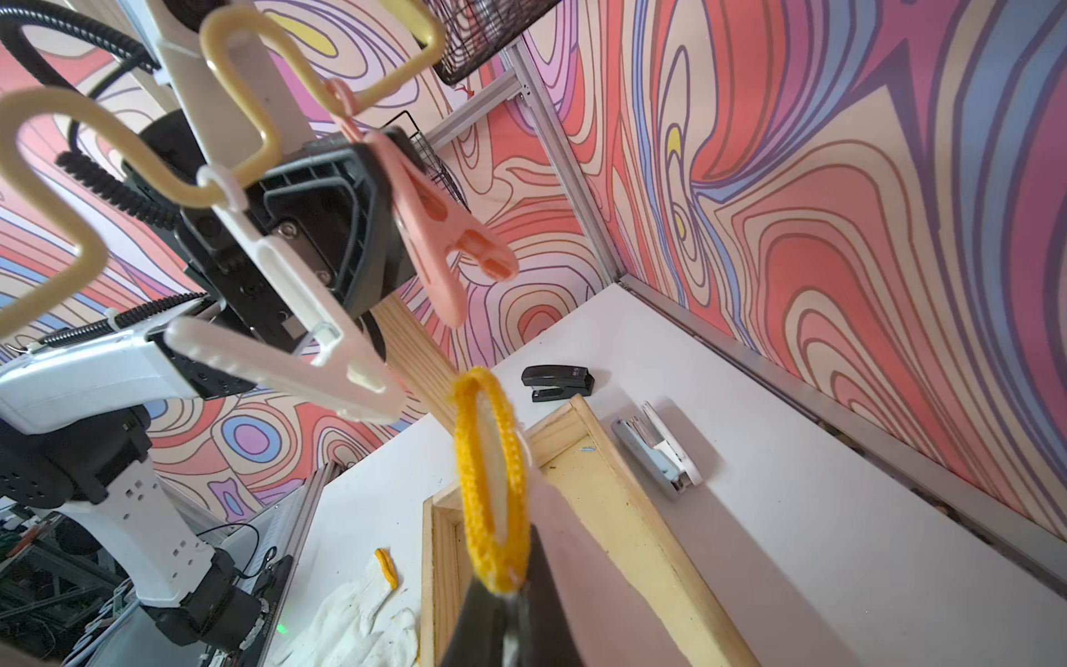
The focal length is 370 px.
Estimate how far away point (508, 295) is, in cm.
76.4
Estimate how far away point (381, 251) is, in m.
0.143
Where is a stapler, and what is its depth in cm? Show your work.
Pixel: (650, 441)
Edges: (641, 464), (676, 438)
Apparent size = √((676 − 641)² + (464 − 438)²) = 44 px
Physical size ≈ 4.2 cm
Depth = focal length × physical size / apparent size = 370 × 4.2 / 44 = 35.3 cm
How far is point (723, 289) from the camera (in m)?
0.454
